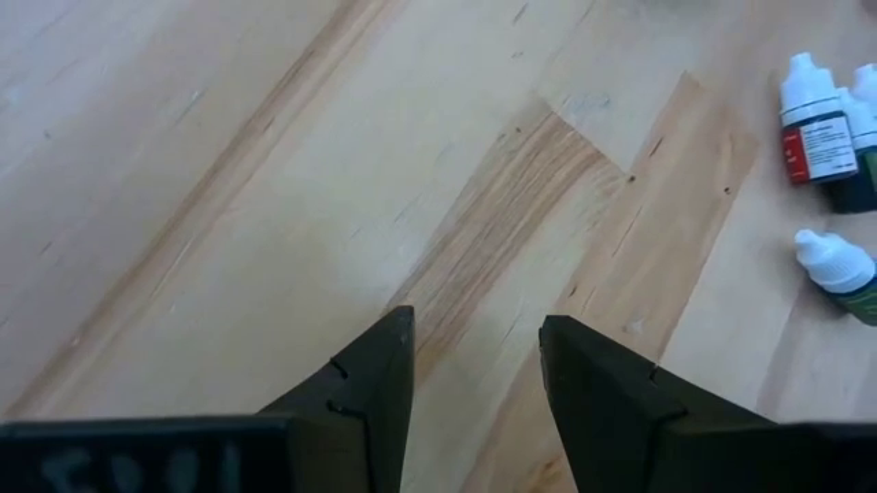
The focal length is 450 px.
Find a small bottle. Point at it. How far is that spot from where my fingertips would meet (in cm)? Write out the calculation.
Where the fingertips would meet: pixel (483, 328), depth: about 11.0 cm
Small bottle: pixel (817, 141), depth: about 15.7 cm
Forward = object depth - fingertip depth = 15.7 - 11.0 = 4.7 cm
Right of the fingertips: about 12.4 cm
Down from the fingertips: about -5.8 cm
Total distance = sqrt(forward^2 + right^2 + down^2) = sqrt(4.7^2 + 12.4^2 + (-5.8)^2) = 14.5 cm
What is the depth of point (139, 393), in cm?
10.1
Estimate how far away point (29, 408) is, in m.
0.095
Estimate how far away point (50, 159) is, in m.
0.099
